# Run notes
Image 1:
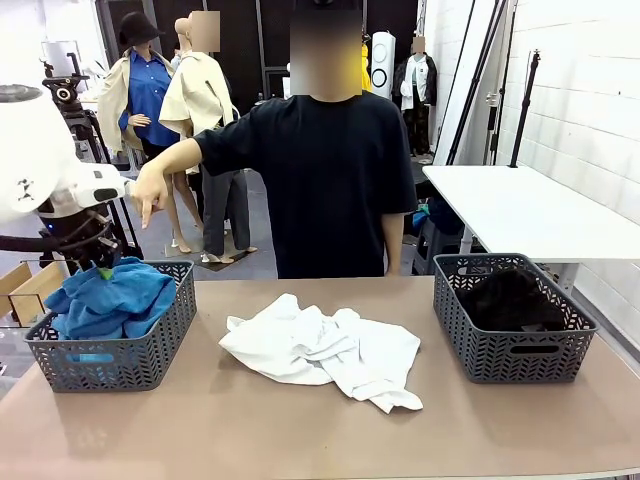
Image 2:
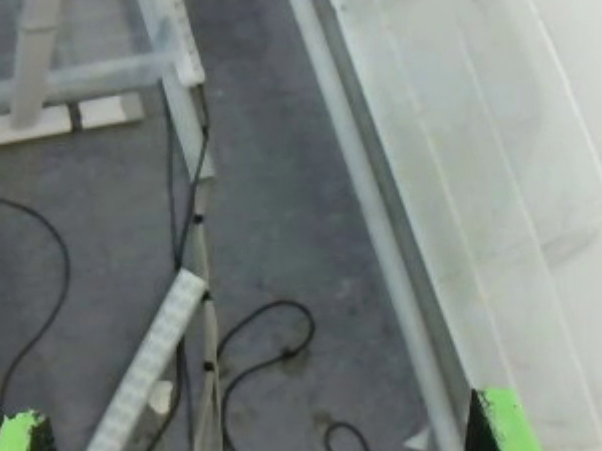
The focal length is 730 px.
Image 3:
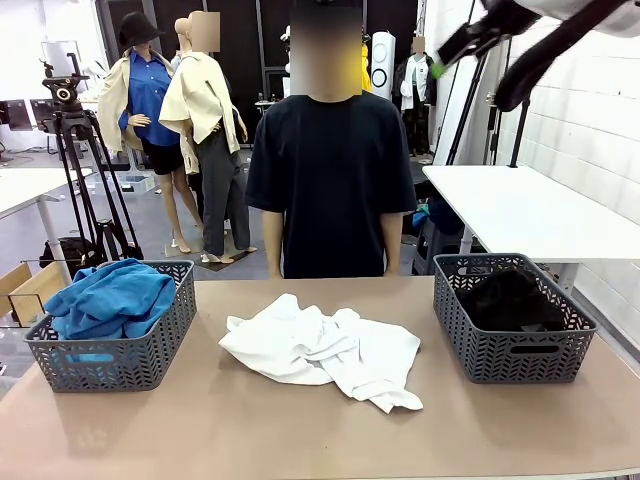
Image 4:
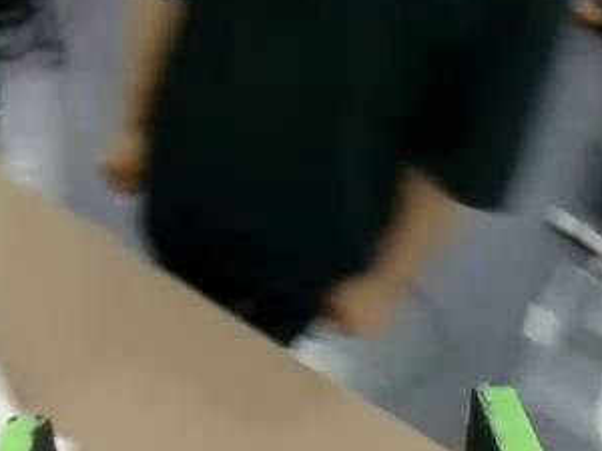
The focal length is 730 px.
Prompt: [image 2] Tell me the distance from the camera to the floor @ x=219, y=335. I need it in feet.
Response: 4.8 feet

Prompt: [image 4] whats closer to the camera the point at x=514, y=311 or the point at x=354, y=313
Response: the point at x=354, y=313

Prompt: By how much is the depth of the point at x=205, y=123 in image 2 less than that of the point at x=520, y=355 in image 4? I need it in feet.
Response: 0.8 feet

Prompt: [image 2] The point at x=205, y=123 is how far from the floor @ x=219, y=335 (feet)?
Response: 1.5 feet

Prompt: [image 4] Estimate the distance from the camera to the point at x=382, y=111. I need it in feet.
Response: 2.1 feet

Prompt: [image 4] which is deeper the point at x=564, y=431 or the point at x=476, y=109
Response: the point at x=564, y=431

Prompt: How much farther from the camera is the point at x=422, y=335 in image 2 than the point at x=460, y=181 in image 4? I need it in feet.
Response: 3.0 feet

